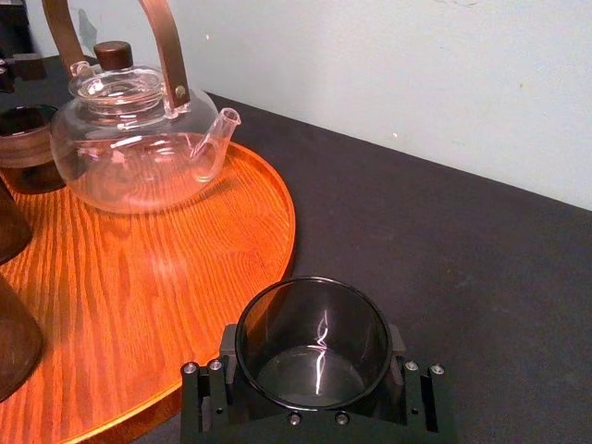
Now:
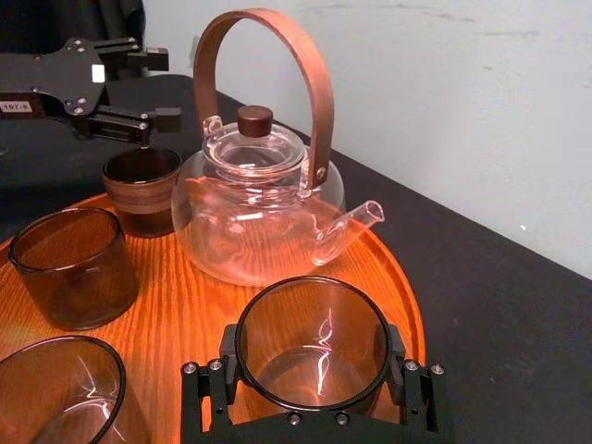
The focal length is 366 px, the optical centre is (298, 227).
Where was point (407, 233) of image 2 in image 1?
[294, 155]
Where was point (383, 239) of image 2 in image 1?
[272, 162]
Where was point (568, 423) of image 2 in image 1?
[416, 265]
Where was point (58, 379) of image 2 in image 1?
out of view
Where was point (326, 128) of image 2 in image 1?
[172, 45]
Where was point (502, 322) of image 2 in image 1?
[372, 207]
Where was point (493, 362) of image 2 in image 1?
[361, 235]
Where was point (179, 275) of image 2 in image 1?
[74, 217]
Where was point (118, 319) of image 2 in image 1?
[12, 260]
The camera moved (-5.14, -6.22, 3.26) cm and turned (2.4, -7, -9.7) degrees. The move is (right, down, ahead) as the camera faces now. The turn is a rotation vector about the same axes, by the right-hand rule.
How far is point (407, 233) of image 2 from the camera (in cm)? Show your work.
In image 1: (294, 155)
Lens distortion: small
Corrected for the turn = (294, 155) rotated by (-2.4, 7, 9.7) degrees = (349, 174)
Parallax in y = 174 − 233 = -59 px
Pixels from centre = 174 − 227 = -53 px
Depth = (focal length × move down − pixels from centre × move ahead) ÷ parallax = (366 × (-6.22) − (-53) × 3.26) ÷ (-59) = (-2276.52 − (-172.78)) ÷ (-59) = -2103.74 ÷ (-59) = 35.7 cm
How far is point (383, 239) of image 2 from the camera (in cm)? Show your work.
In image 1: (272, 162)
Lens distortion: small
Corrected for the turn = (272, 162) rotated by (-2.4, 7, 9.7) degrees = (327, 178)
Parallax in y = 178 − 239 = -61 px
Pixels from centre = 178 − 227 = -49 px
Depth = (focal length × move down − pixels from centre × move ahead) ÷ parallax = (366 × (-6.22) − (-49) × 3.26) ÷ (-61) = (-2276.52 − (-159.74)) ÷ (-61) = -2116.78 ÷ (-61) = 34.7 cm
